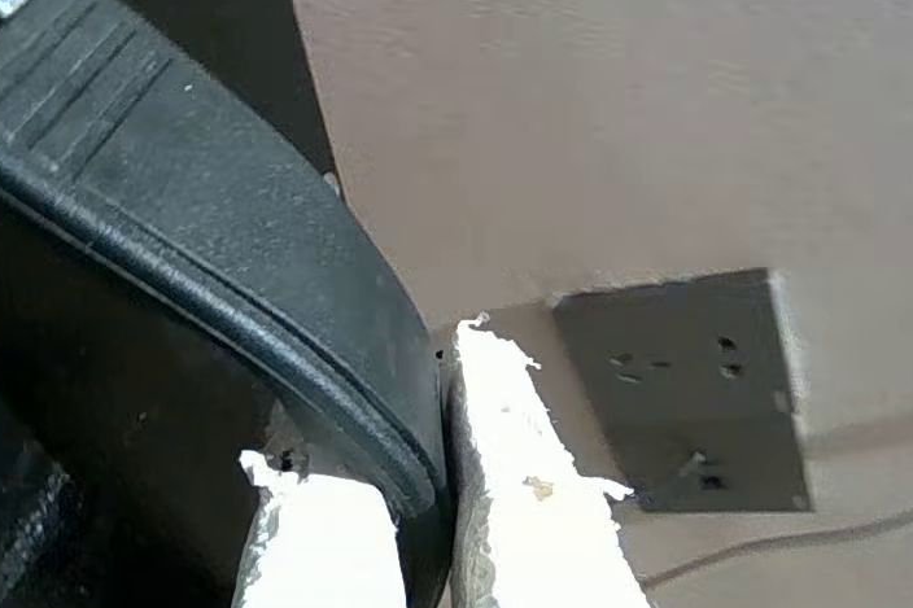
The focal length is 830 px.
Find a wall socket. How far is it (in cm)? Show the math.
Position in the image: (672, 341)
Endpoints: (598, 418), (788, 386)
Apparent size = sqrt((788 - 598)**2 + (418 - 386)**2) = 193 px
True size ~ 9.1 cm
Depth = focal length * true size / apparent size = 830 * 9.1 / 193 = 39.1 cm
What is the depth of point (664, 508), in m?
0.49
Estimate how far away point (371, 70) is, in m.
0.32
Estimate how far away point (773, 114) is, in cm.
28.3
